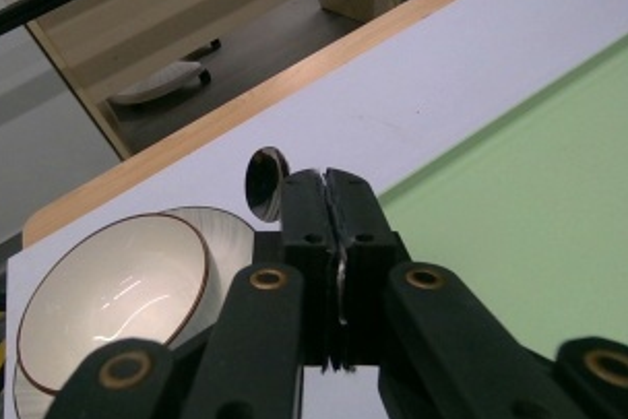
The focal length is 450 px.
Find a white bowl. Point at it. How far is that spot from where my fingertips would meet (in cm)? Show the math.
Where the fingertips would meet: at (313, 211), depth ~ 11.4 cm
White bowl: at (120, 289), depth ~ 28.8 cm
Ahead = object depth - fingertip depth = 28.8 - 11.4 = 17.4 cm
Right of the fingertips ~ -10.9 cm
Down from the fingertips ~ 6.2 cm
Distance = sqrt(ahead**2 + right**2 + down**2) = sqrt(17.4**2 + (-10.9)**2 + 6.2**2) = 21.4 cm
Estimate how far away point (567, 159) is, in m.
0.302
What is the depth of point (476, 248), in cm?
27.5
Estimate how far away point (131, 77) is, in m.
1.381
